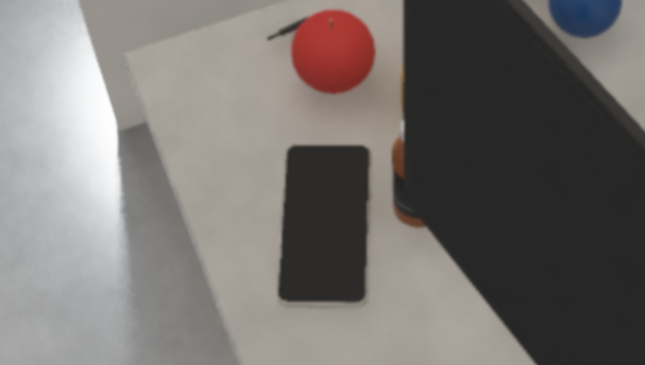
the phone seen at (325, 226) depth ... 123 centimeters.
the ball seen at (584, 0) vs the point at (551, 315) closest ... The point at (551, 315).
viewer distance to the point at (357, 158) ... 127 centimeters.
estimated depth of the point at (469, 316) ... 119 centimeters.
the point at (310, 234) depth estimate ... 123 centimeters.
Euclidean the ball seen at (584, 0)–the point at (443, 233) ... 30 centimeters.
